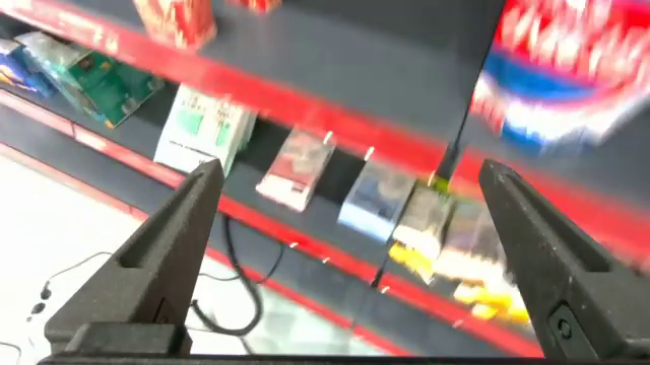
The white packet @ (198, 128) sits 77.2 cm from the camera.
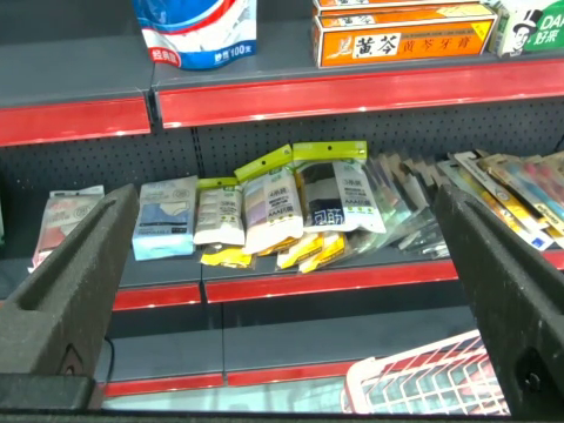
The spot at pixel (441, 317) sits 110.8 cm from the camera.
